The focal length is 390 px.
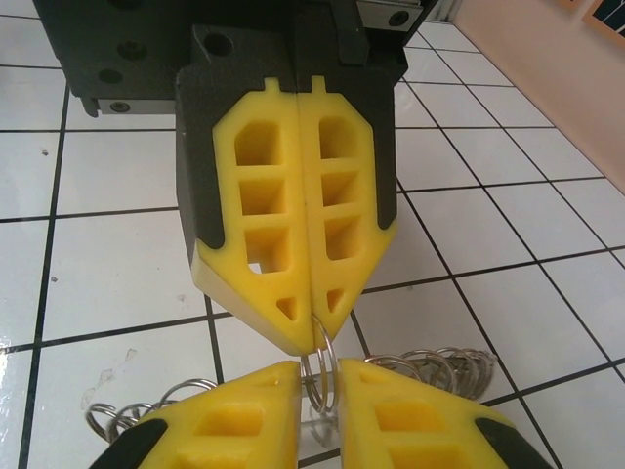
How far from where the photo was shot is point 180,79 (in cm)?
8.1

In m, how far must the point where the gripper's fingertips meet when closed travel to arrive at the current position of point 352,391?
0.021

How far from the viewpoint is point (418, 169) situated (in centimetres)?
40.9

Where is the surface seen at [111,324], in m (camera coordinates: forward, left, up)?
(0.241, 0.126, -0.054)

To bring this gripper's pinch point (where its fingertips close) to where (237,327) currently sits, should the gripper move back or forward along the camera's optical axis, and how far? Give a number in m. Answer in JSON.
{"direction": "forward", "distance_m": 0.165}

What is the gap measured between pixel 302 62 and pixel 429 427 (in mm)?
82

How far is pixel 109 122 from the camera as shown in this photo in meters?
0.352

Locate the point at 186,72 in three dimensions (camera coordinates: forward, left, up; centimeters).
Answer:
(8.2, 2.7, 3.5)

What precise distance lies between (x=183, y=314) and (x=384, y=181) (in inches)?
7.81

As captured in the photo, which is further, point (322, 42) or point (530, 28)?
point (530, 28)

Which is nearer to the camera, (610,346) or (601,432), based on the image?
(601,432)

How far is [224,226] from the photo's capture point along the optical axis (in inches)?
3.31

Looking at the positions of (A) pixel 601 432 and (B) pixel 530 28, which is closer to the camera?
(A) pixel 601 432

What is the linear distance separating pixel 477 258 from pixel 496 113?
279 millimetres

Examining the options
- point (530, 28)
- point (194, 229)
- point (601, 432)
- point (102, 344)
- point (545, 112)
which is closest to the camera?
point (194, 229)

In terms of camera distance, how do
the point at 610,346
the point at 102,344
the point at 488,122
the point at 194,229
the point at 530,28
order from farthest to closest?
1. the point at 530,28
2. the point at 488,122
3. the point at 610,346
4. the point at 102,344
5. the point at 194,229

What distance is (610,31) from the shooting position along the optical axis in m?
0.499

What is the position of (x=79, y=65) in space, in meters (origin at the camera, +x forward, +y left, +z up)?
(0.093, 0.057, 0.042)

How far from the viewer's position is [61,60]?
3.54 inches

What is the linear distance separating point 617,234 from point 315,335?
462 millimetres

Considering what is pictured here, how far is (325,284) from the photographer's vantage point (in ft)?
0.309

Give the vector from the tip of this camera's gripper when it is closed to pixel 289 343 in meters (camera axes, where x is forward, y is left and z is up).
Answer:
(0.000, 0.008, 0.009)

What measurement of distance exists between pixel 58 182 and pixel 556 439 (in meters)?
0.408

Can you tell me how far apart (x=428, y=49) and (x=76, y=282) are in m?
0.591

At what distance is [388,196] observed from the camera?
10.1cm

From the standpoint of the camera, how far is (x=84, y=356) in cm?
22.7

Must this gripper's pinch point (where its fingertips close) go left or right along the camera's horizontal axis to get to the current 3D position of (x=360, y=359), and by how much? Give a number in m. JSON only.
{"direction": "right", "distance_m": 0.031}
